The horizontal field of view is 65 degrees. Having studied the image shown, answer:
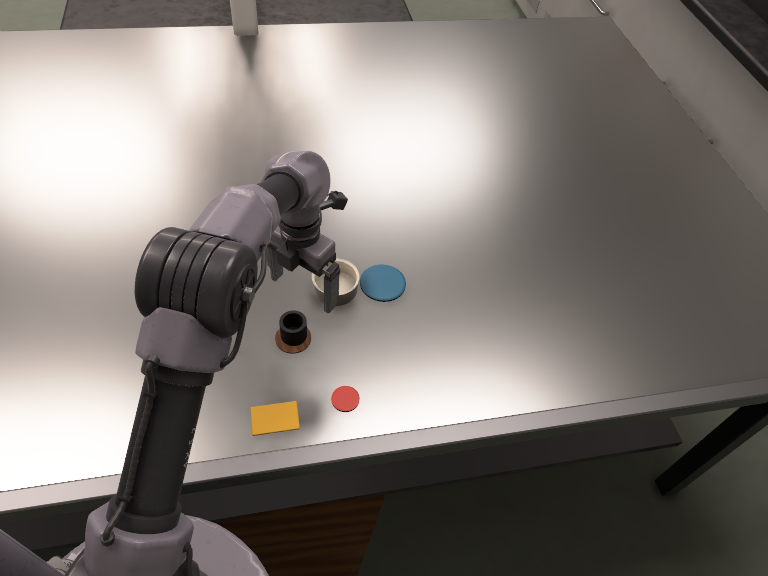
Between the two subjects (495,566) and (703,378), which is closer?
(703,378)

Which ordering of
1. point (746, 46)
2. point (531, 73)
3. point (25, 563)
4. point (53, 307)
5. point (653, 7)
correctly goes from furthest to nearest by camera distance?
point (653, 7)
point (746, 46)
point (531, 73)
point (53, 307)
point (25, 563)

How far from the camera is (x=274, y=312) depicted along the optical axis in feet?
4.316

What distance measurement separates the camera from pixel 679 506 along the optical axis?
203.7 cm

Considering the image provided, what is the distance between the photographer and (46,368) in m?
1.190

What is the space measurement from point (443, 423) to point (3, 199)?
3.851ft

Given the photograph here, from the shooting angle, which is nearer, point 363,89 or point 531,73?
point 363,89

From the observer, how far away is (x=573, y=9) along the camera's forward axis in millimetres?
3333

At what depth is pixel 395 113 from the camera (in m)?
1.791

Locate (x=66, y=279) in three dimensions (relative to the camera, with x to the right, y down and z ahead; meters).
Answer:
(-0.698, -0.019, 1.326)

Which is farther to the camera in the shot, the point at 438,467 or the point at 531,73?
the point at 531,73

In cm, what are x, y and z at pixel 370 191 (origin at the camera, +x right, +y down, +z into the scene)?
(-3.5, -25.2, 157.6)

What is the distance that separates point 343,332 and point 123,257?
1.770 ft

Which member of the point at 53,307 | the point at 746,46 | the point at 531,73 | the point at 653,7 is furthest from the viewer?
the point at 653,7

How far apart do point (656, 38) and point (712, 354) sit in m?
1.900

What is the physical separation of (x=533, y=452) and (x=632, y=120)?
3.503 feet

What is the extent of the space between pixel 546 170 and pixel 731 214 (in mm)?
506

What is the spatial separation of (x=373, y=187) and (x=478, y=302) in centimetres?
43.7

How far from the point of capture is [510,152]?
1.721 metres

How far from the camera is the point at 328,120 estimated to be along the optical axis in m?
1.746

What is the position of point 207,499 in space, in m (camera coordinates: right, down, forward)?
(-0.493, 0.591, 1.685)

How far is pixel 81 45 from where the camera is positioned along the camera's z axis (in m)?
1.880

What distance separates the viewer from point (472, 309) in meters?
1.363
